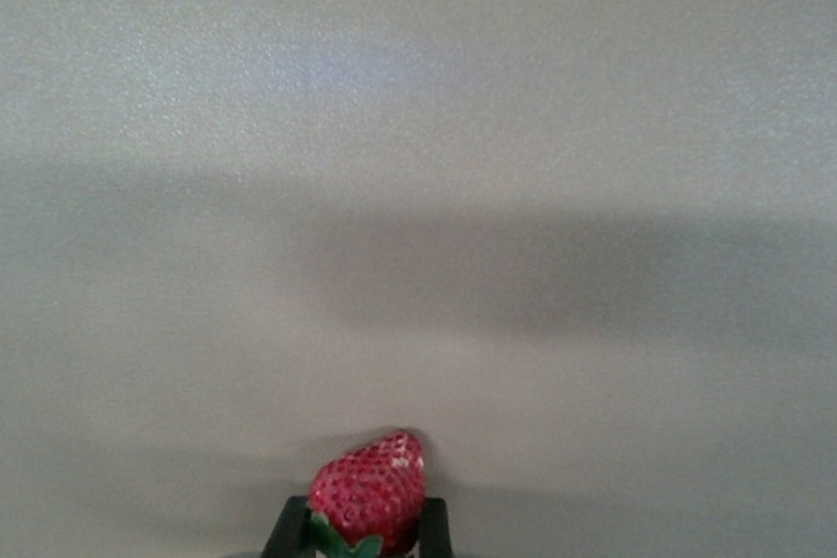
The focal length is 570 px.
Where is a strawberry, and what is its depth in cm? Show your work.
Position in the image: (368, 492)
Endpoints: (309, 503), (422, 503)
Size in the image = 422 − 309 = 113 px
Actual size ≈ 2.9 cm
Depth = focal length × actual size ÷ size in the image = 570 × 2.9 ÷ 113 = 14.6 cm
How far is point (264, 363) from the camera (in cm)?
15.6
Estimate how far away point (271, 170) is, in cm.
14.2
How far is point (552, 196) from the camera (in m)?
0.139
